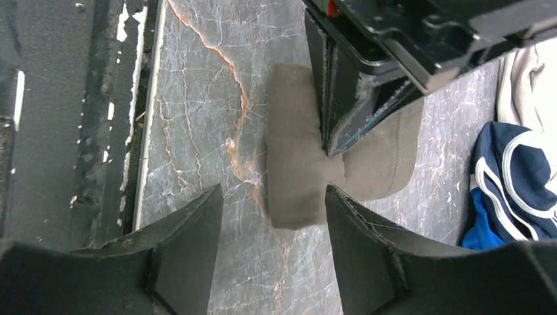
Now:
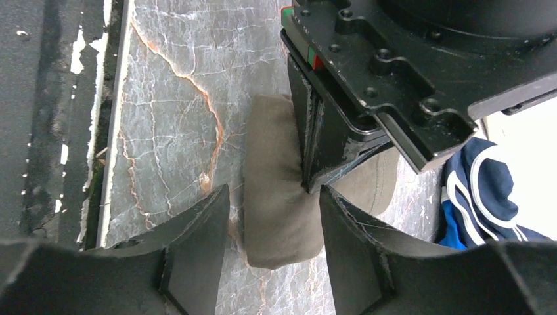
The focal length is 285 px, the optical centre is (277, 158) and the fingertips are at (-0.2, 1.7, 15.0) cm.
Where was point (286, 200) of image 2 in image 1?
[307, 167]
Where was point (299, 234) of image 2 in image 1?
[319, 196]
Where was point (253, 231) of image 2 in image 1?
[275, 196]
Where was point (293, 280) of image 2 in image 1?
[314, 251]
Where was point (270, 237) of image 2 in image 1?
[292, 203]
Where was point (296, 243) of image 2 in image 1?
[317, 204]
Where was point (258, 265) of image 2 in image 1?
[281, 226]
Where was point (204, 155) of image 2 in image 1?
[230, 121]
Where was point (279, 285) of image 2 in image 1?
[301, 254]
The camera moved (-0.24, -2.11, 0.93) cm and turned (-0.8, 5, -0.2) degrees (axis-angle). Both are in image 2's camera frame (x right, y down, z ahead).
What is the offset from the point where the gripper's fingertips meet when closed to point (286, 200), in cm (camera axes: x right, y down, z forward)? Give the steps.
In image 1: (307, 167)
Lens distortion: small
Without the rotation = (307, 167) rotated by (0.8, -5, 0.2) degrees = (282, 163)
Parallax in y = 163 - 200 = -37 px
Pixels from centre = 163 - 158 = 5 px
Depth = (focal length * move down - pixels from centre * move ahead) / parallax = (285 * (-2.11) - 5 * 0.93) / (-37) = (-601.35 - 4.65) / (-37) = -606 / (-37) = 16.4 cm
Right of the camera = (x - centre x) * depth / focal length = (286 - 277) * 16.4 / 285 = 0.5 cm
Down from the camera = (y - centre y) * depth / focal length = (200 - 158) * 16.4 / 285 = 2.4 cm
Offset = (right, down, depth) - fingertips = (0.5, 2.4, 16.4) - (-0.2, 1.7, 15.0) = (0.7, 0.7, 1.4) cm
Is that point where the fingertips would close? maybe
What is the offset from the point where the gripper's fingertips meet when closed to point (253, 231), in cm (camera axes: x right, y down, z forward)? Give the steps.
In image 1: (275, 196)
Lens distortion: small
Without the rotation = (275, 196) rotated by (0.8, -5, 0.2) degrees = (250, 192)
Parallax in y = 192 - 231 = -39 px
Pixels from centre = 192 - 158 = 34 px
Depth = (focal length * move down - pixels from centre * move ahead) / parallax = (285 * (-2.11) - 34 * 0.93) / (-39) = (-601.35 - 31.62) / (-39) = -632.97 / (-39) = 16.2 cm
Right of the camera = (x - centre x) * depth / focal length = (253 - 277) * 16.2 / 285 = -1.4 cm
Down from the camera = (y - centre y) * depth / focal length = (231 - 158) * 16.2 / 285 = 4.1 cm
Offset = (right, down, depth) - fingertips = (-1.4, 4.1, 16.2) - (-0.2, 1.7, 15.0) = (-1.2, 2.4, 1.2) cm
Is that point where the fingertips would close? no
